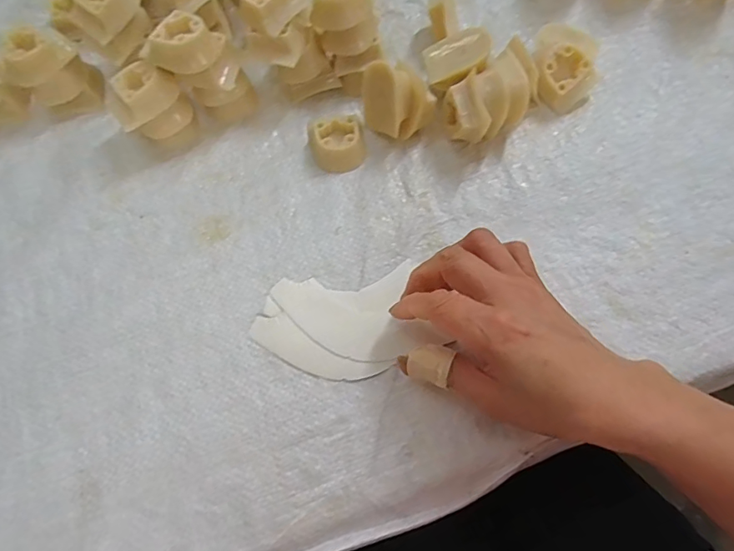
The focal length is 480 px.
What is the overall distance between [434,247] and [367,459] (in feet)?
0.458

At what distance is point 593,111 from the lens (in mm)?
358

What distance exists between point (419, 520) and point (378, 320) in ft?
0.386

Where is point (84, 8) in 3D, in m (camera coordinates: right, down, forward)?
(-0.188, -0.178, 0.322)

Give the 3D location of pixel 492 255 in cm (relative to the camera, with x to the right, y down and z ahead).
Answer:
(6.9, -1.1, 26.4)

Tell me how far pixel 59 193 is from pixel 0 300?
0.081 m

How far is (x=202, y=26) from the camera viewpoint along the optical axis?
0.310 meters

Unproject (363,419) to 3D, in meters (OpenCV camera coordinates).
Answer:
(-0.002, 0.084, 0.284)

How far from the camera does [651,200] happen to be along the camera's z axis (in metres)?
0.333

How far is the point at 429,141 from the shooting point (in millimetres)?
350

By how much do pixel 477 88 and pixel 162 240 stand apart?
0.232m

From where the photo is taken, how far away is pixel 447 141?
1.147 feet

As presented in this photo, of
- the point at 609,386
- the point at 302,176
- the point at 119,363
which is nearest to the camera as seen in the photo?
the point at 609,386

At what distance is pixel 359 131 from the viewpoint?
1.123 ft

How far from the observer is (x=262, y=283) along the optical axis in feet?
1.034

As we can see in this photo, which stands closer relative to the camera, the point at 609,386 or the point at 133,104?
the point at 609,386

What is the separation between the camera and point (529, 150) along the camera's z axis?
0.347m

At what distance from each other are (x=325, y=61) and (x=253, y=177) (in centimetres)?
10.0

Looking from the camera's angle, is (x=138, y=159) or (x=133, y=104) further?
(x=138, y=159)

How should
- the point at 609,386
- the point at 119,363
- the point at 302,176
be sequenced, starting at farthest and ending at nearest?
the point at 302,176
the point at 119,363
the point at 609,386

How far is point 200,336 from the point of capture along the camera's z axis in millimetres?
304

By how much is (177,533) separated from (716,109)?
454 millimetres
